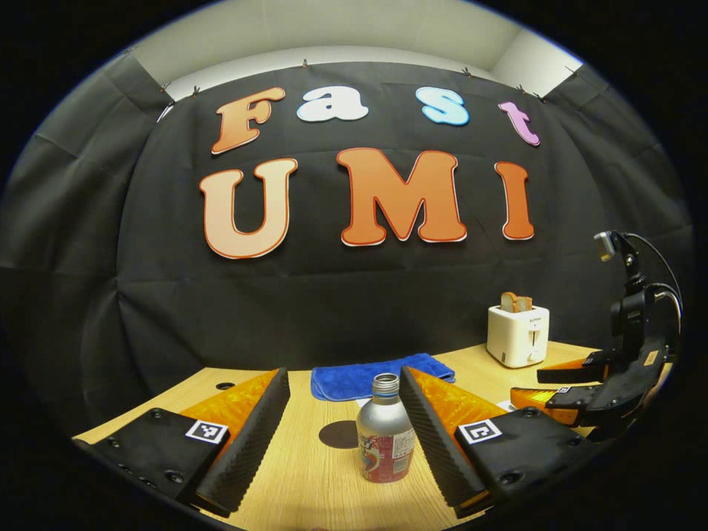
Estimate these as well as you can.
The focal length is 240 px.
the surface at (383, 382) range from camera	20 cm
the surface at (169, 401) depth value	34 cm
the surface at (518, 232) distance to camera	69 cm
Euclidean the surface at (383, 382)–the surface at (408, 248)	49 cm
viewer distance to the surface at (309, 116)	62 cm
